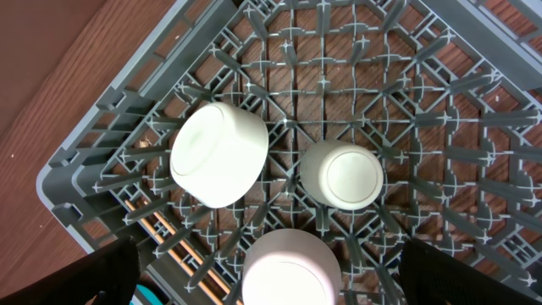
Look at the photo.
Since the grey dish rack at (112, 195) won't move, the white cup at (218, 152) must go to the left in the image to meet it.
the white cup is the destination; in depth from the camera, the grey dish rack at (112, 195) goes closer
